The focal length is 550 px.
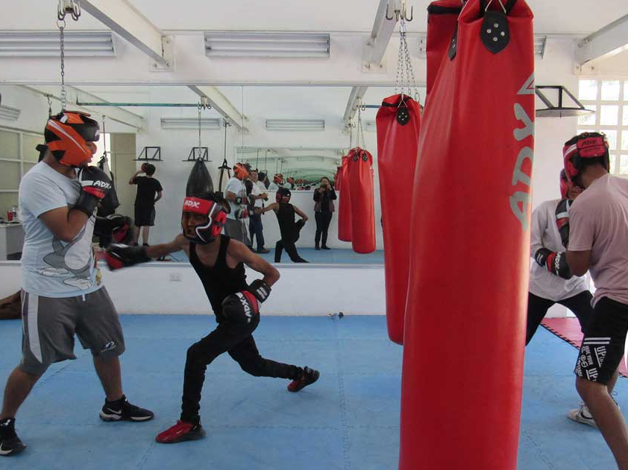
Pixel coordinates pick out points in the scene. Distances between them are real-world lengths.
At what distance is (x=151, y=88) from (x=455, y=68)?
5.79 meters

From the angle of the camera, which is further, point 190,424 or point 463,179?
point 190,424

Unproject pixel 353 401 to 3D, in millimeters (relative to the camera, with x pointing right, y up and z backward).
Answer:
(276, -1171, -3833)

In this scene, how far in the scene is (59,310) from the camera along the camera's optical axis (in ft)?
9.86

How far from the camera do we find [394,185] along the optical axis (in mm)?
3037

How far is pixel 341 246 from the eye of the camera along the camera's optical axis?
726 cm

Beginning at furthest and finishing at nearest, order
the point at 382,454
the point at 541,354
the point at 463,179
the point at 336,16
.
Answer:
the point at 336,16
the point at 541,354
the point at 382,454
the point at 463,179

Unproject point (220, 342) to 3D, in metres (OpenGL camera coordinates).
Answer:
(-0.54, -0.62, -3.17)

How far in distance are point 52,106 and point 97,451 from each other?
602cm

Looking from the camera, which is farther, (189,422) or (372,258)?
(372,258)

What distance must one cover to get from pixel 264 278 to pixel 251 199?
13.9 feet

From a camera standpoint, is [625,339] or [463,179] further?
[625,339]

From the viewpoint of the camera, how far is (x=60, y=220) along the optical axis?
290 cm

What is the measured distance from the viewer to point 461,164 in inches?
51.6

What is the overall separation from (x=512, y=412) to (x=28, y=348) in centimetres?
258

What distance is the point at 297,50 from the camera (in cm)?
613

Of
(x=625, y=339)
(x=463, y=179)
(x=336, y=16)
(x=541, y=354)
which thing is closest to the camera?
(x=463, y=179)

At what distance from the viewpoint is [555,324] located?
6148 mm

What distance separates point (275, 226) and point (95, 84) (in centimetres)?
272

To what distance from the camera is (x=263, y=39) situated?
19.9ft

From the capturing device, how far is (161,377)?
432 cm

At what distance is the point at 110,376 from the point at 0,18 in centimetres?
454

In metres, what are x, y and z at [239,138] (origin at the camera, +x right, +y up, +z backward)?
(-0.99, 1.28, -7.40)
